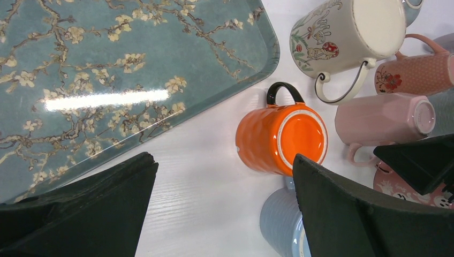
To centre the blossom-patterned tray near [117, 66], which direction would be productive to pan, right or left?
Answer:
left
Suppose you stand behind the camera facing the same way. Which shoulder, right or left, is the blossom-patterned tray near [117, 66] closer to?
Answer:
left
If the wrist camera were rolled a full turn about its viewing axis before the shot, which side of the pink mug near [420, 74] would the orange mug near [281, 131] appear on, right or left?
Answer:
left
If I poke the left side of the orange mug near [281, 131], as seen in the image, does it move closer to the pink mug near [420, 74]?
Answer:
yes
